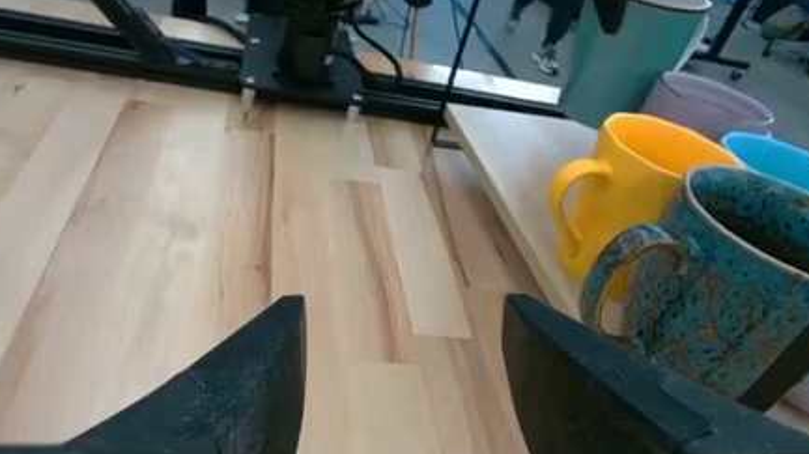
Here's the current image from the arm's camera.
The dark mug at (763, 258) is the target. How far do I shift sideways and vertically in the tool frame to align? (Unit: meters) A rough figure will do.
right by 0.16 metres; down by 0.05 metres
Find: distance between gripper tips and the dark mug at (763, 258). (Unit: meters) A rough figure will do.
0.22 metres
